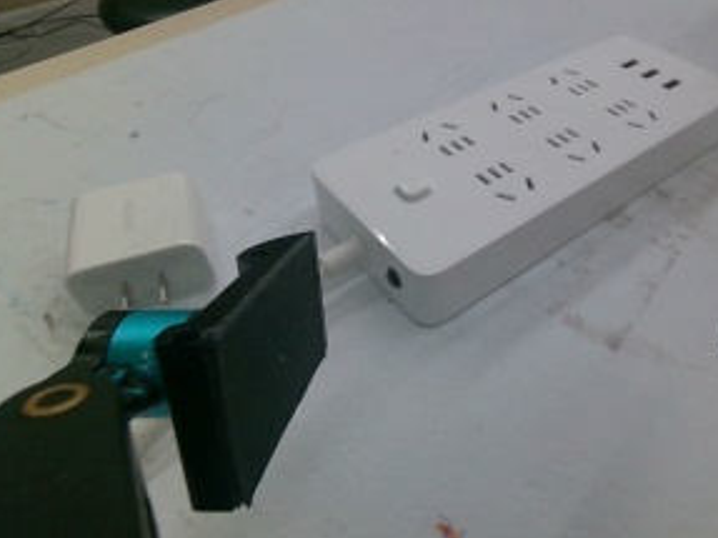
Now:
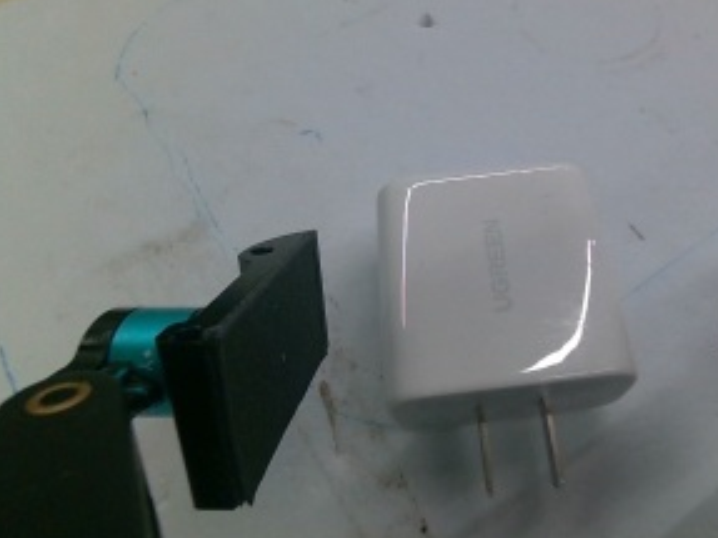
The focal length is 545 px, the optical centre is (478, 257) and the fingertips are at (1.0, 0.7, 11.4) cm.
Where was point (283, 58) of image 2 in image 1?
[32, 167]
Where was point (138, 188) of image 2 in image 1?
out of view
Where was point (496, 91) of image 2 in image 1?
[175, 164]
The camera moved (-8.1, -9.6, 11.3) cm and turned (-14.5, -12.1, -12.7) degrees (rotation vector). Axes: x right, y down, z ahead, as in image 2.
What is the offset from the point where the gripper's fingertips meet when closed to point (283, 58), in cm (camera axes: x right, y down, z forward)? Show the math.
Same point in image 1: (32, 167)
Lens distortion: small
Without the rotation = (32, 167) rotated by (14.5, 12.1, 12.7) degrees = (210, -43)
Disparity in y = -43 - 58 = -101 px
Pixels from centre = -43 - 257 = -300 px
Depth = (focal length * move down - pixels from centre * move ahead) / disparity = (545 * (-9.6) - (-300) * 11.3) / (-101) = (-5232 - (-3390)) / (-101) = -1842 / (-101) = 18.2 cm
Right of the camera = (x - centre x) * depth / focal length = (283 - 478) * 18.2 / 545 = -6.5 cm
Down from the camera = (y - centre y) * depth / focal length = (58 - 257) * 18.2 / 545 = -6.6 cm
Offset = (right, down, depth) - fingertips = (-6.5, -6.6, 18.2) - (1.0, 0.7, 11.4) = (-7.5, -7.3, 6.8) cm
Would closing now pinch that exact spot? no
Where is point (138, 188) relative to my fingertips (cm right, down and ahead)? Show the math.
Same point in image 1: out of view, so can't triangulate
Depth by eye: about 15.0 cm
Right of the camera = (x - centre x) * depth / focal length = (138 - 478) * 15.0 / 545 = -9.4 cm
Down from the camera = (y - centre y) * depth / focal length = (188 - 257) * 15.0 / 545 = -1.9 cm
Offset = (right, down, depth) - fingertips = (-9.4, -1.9, 15.0) - (1.0, 0.7, 11.4) = (-10.4, -2.6, 3.6) cm
Would closing now pinch that exact spot? no
